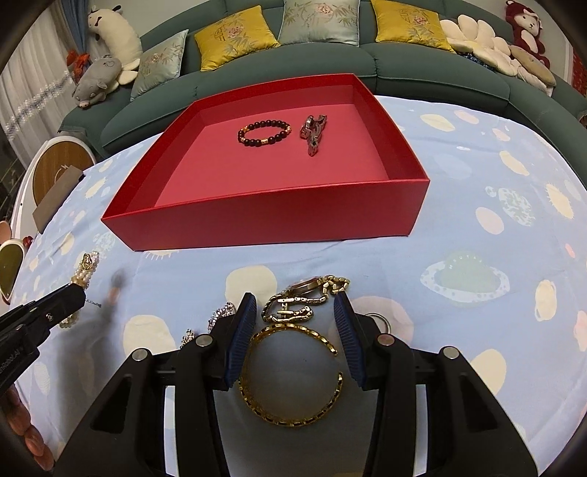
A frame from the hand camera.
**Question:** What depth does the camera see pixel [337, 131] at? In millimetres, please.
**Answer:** 231 millimetres

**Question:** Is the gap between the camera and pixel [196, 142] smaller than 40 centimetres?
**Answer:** yes

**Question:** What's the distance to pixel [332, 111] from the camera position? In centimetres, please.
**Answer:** 26.5 centimetres

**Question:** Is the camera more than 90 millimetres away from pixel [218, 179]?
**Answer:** yes

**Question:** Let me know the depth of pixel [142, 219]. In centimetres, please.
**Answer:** 13.7 centimetres

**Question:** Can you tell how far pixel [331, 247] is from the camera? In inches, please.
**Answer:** 5.8 inches

